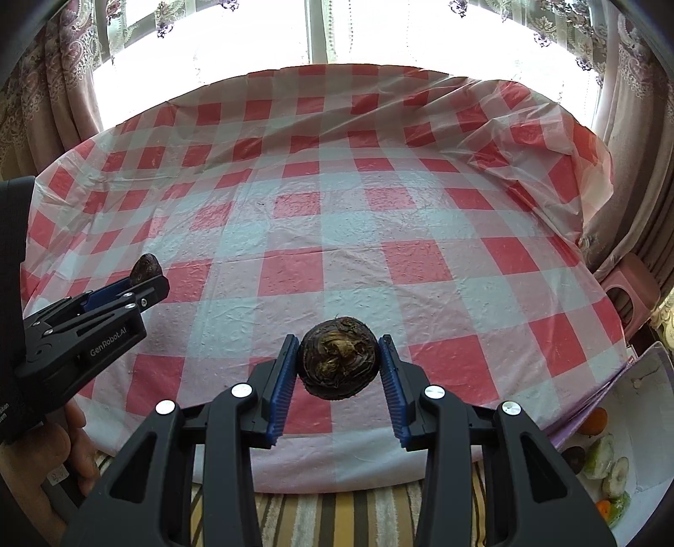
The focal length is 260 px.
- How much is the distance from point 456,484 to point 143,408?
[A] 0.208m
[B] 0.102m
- [A] 0.208m
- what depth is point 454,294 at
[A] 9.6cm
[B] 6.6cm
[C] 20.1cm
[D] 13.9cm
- [C] 20.1cm
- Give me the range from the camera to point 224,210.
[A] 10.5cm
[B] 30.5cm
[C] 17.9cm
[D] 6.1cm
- [B] 30.5cm
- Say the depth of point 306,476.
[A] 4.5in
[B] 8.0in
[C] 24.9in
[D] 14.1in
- [A] 4.5in
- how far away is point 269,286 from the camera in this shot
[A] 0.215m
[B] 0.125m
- [A] 0.215m
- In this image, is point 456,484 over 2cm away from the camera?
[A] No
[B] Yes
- [B] Yes
